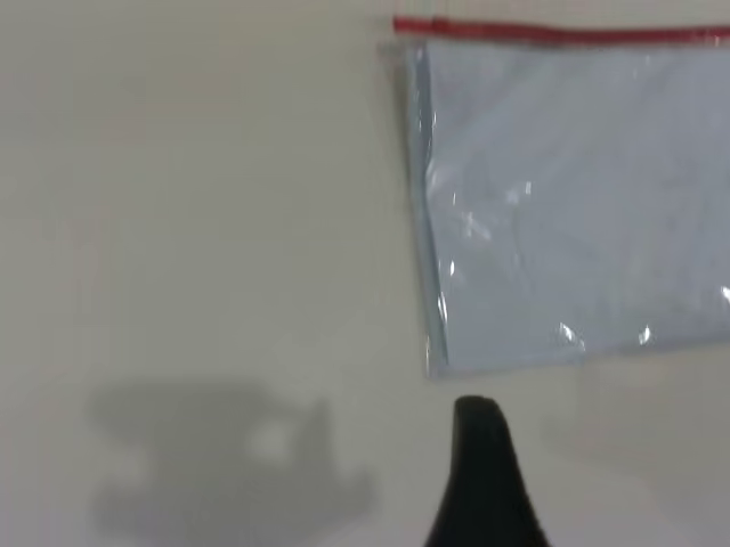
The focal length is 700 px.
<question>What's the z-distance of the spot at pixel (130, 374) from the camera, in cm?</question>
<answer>42.0 cm</answer>
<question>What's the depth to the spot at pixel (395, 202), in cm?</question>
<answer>47.1 cm</answer>
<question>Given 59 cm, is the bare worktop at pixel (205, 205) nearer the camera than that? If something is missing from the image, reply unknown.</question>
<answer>yes</answer>
